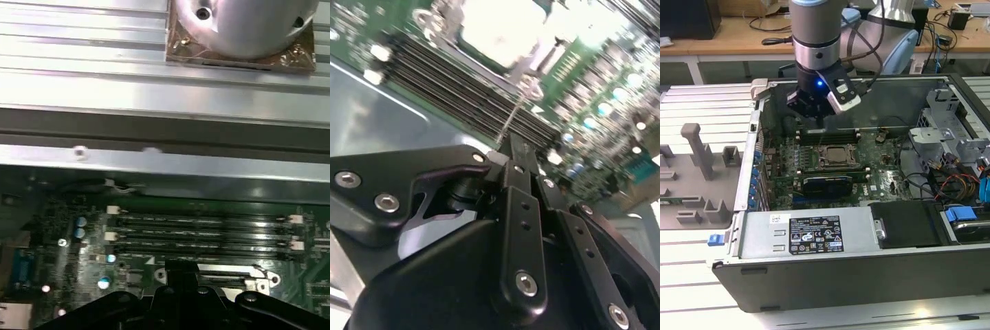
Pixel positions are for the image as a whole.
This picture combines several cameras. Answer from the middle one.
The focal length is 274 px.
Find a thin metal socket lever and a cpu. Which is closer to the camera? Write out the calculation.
Thin metal socket lever: at (508, 121), depth ≈ 22.1 cm
Cpu: at (498, 28), depth ≈ 17.1 cm
Compare the depths: 17.1 < 22.1
Closer to the camera: cpu
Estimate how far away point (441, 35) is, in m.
0.181
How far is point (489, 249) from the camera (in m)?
0.078
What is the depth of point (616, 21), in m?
0.167
